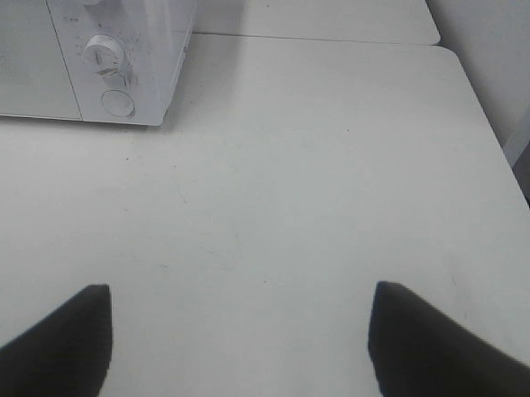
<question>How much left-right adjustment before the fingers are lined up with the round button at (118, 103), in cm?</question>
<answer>Looks like 12.9 cm to the left.</answer>
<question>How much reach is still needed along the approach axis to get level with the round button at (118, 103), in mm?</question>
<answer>Roughly 413 mm.</answer>
